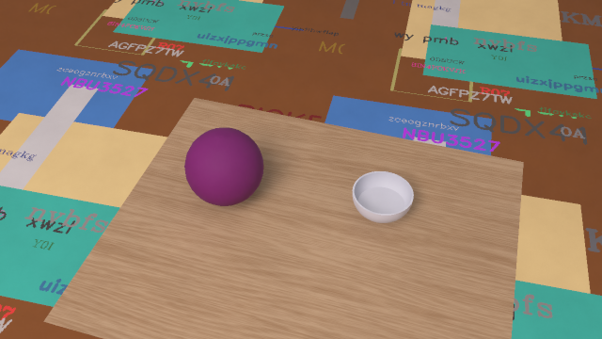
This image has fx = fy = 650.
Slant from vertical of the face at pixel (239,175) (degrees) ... 26
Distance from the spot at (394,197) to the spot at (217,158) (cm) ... 15.9
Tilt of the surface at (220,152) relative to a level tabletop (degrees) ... 25
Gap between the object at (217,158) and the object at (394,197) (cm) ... 7.7
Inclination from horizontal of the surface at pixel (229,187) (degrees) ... 79
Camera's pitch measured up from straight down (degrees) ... 46
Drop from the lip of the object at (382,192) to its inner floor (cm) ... 1.4
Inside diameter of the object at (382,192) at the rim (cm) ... 4.9
